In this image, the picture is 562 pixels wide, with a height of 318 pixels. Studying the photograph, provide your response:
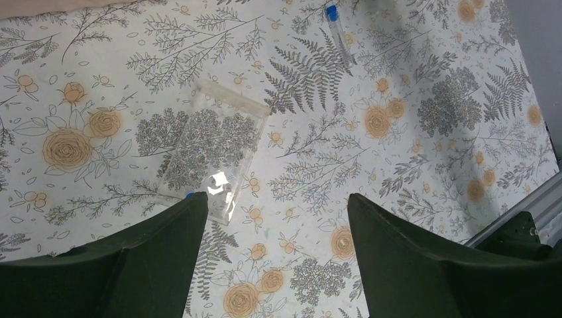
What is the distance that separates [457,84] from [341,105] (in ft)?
0.754

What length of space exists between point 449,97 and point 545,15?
288 millimetres

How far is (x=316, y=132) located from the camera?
1.205 feet

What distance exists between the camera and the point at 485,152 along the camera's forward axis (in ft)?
1.572

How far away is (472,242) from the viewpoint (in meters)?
0.456

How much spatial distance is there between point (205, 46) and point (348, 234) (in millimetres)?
291

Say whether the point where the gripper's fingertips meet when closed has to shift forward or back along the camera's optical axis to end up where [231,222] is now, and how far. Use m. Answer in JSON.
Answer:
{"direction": "forward", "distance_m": 0.174}

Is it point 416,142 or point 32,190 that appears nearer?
point 32,190

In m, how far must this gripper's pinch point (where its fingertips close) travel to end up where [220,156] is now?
0.187

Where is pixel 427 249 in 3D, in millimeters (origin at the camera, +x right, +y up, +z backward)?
(39, -24, -77)

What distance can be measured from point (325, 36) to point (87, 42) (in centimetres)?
27.4

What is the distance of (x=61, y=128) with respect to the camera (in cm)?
27.0

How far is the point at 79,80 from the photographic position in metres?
0.278

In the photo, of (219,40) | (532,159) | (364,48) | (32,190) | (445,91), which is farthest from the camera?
(532,159)

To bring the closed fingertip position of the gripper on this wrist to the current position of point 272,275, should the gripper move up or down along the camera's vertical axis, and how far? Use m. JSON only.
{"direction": "down", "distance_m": 0.115}

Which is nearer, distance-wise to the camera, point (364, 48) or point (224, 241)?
point (224, 241)

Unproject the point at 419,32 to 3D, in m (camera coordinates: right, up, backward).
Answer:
(0.213, 0.202, -0.441)

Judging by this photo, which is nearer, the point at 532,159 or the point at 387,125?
the point at 387,125

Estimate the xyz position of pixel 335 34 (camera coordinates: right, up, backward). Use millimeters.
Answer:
(72, 173, -386)

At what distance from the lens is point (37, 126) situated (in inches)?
10.39

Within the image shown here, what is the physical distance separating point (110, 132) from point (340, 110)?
27.3 cm

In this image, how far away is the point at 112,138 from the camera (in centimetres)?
28.5

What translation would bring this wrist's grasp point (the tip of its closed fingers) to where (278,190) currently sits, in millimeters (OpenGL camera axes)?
(-2, -15, -196)

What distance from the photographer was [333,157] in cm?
37.4

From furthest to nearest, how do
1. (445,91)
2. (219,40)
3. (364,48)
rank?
(445,91) → (364,48) → (219,40)

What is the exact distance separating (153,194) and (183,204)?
0.643ft

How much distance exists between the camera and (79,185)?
27.3cm
